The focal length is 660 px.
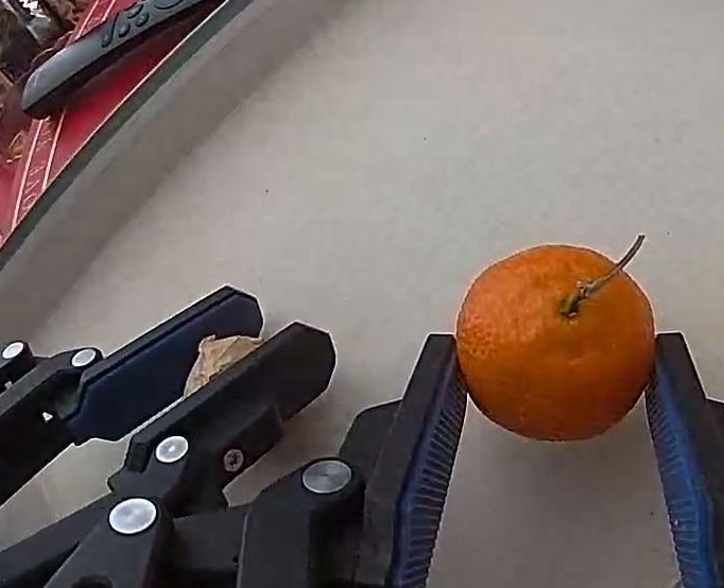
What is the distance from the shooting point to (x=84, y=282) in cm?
23.4

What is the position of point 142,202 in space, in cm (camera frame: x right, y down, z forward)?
(-8.4, -3.1, 23.6)

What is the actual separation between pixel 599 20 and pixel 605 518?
0.14m

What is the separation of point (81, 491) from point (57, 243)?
89 millimetres

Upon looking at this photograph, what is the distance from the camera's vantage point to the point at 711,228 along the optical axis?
0.14m

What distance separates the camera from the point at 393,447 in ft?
0.30

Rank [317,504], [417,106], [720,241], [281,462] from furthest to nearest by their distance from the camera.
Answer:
[417,106]
[281,462]
[720,241]
[317,504]

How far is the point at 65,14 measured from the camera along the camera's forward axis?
1.418 ft

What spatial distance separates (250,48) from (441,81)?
0.07m

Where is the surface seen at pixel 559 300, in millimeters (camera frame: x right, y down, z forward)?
(32, 1, 102)

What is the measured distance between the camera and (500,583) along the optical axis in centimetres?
12.9

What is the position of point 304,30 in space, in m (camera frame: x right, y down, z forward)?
(-0.025, -0.094, 0.228)

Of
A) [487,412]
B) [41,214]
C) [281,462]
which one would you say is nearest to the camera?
[487,412]

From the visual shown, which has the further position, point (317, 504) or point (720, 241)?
point (720, 241)

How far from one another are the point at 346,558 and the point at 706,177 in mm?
123

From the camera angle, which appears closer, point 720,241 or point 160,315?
point 720,241

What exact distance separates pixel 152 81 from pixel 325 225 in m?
0.08

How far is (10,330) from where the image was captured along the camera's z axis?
9.17 inches

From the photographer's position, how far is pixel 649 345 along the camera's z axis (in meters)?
0.10

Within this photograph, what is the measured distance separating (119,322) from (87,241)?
0.04 meters

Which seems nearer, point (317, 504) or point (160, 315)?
point (317, 504)

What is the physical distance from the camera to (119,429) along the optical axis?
152 millimetres

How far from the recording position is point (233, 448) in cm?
12.6
